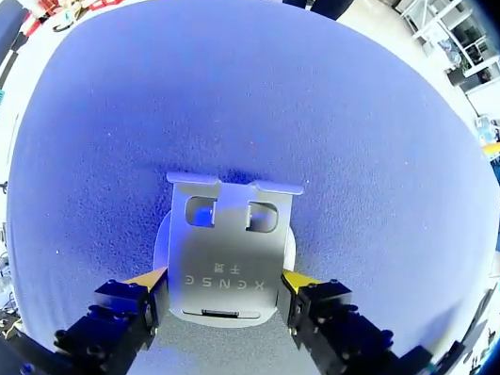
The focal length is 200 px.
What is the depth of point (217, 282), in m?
0.09
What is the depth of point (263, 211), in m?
0.09
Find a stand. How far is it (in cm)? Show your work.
Location: (224, 250)
Opposite edges: (168, 246), (284, 259)
Size in the image = √((284 - 168)² + (259 - 246)²) = 117 px
Actual size ≈ 5.6 cm
Distance from the camera = focal length × actual size / size in the image = 200 × 5.6 / 117 = 9.6 cm
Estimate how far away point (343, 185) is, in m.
0.11
